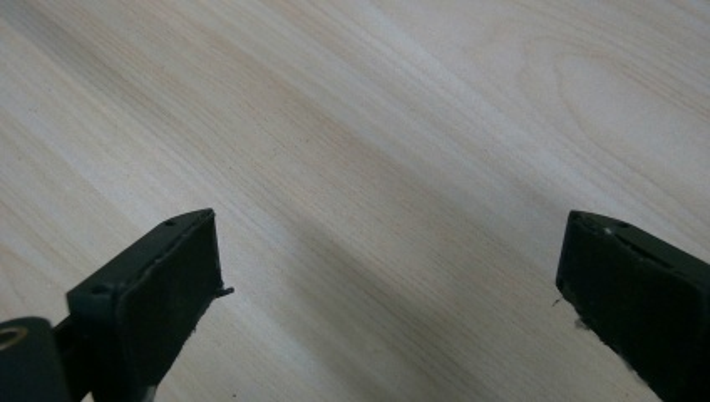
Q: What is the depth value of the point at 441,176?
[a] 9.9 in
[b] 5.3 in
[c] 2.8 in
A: b
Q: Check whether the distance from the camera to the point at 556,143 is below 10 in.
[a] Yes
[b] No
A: a
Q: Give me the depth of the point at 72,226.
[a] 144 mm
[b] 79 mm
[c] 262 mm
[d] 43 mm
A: a
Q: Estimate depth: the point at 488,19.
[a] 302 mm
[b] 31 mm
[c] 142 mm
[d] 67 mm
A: c
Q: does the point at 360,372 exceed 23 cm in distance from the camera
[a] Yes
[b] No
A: b
